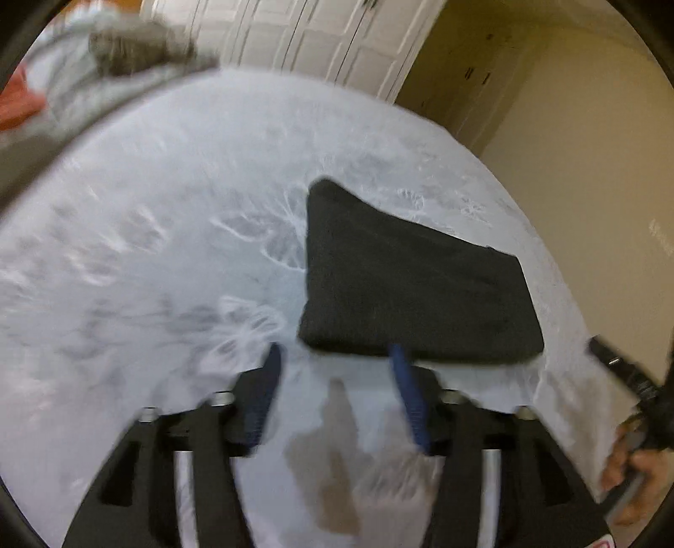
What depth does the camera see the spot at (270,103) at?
58.0 cm.
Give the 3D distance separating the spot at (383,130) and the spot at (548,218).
169.7 cm.
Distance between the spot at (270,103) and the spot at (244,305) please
64.8 cm.
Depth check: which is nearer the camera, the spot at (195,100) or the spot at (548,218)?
The spot at (195,100).
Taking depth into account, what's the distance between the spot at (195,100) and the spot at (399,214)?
62.7 cm.
